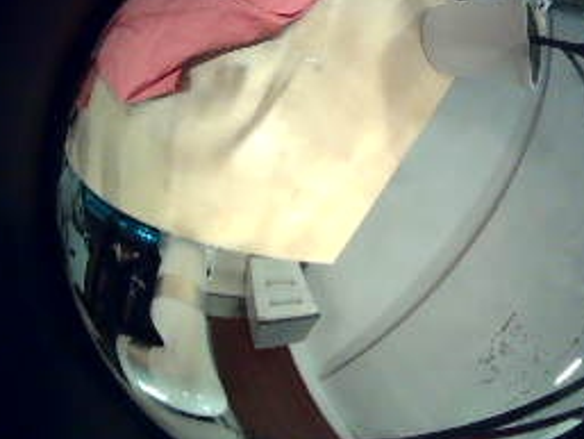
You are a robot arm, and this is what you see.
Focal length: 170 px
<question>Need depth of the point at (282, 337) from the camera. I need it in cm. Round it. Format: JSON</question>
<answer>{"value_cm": 113}</answer>
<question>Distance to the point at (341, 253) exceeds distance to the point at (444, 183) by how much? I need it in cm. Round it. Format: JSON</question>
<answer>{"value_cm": 54}</answer>
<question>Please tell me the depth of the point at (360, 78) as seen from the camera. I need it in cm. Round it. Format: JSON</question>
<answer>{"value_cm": 20}</answer>
